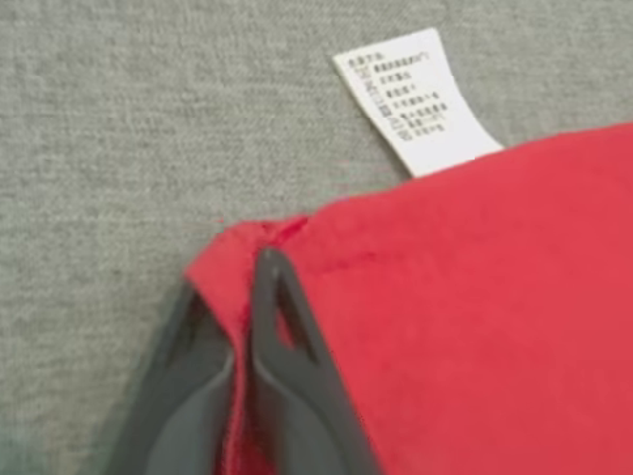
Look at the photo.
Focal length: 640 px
Query: Along the viewing direction, how far away is the spot at <275, 330>? Round it.
Result: around 0.09 m
Query: Find the distance between the spot at <540, 364> and the camera. Round it.
Result: around 0.12 m
Query: How far is the spot at <38, 344> from where the picture was taken? Round it.
Result: around 0.08 m
Query: Which sits further from the lens, the spot at <263, 355> or the spot at <230, 110>?
Result: the spot at <230, 110>
Query: Quick check: how far is the spot at <540, 364> from the spot at <275, 330>? Round it.
Result: around 0.06 m
Query: What is the distance between the camera and the spot at <402, 20>? Round it.
Result: around 0.14 m
Query: What's the distance from my viewpoint to the spot at <120, 395>? Round it.
Result: around 0.09 m
